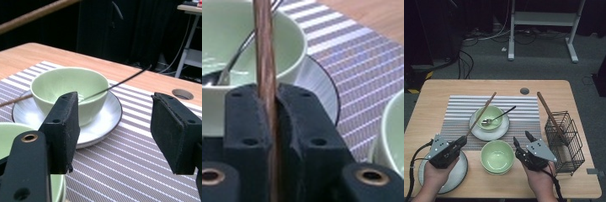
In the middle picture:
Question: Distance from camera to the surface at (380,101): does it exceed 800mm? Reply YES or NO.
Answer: NO.

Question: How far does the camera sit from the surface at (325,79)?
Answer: 306mm.

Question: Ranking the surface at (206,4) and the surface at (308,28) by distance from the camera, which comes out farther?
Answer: The surface at (308,28).

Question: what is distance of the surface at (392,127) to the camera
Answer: 202mm.

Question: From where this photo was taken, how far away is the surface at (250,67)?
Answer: 311mm.

